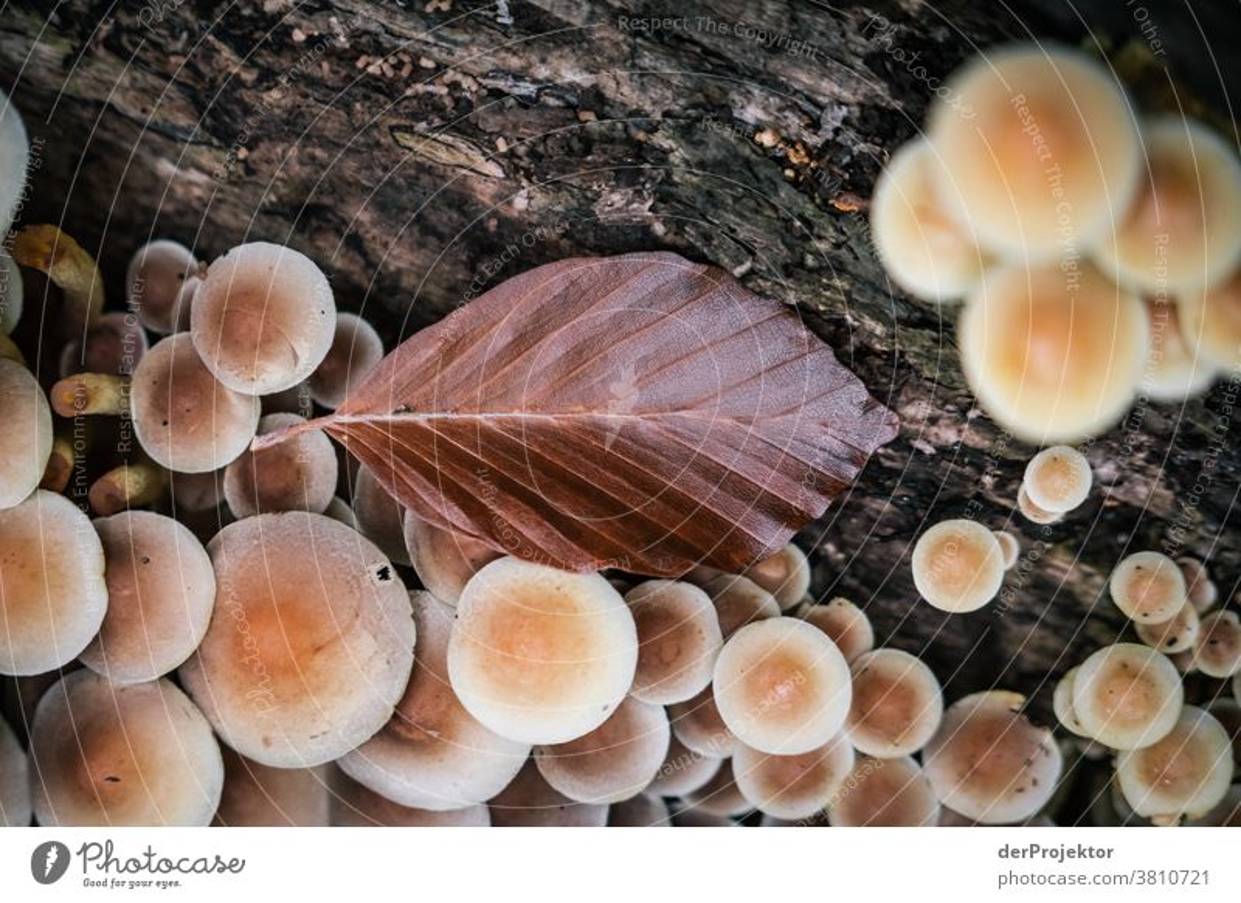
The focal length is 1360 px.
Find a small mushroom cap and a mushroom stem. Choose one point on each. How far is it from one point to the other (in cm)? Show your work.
Small mushroom cap: pixel (301, 640), depth ≈ 17.4 cm
Mushroom stem: pixel (64, 272), depth ≈ 18.2 cm
Gap in the image plane ≈ 5.9 cm
Depth gap = 18.2 - 17.4 = 0.8 cm
Total distance = sqrt(gap in the image plane^2 + depth gap^2) = sqrt(5.9^2 + 0.8^2) = 6.0 cm
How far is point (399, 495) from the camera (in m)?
0.18
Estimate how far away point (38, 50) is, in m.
0.18
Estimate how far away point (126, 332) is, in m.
0.18
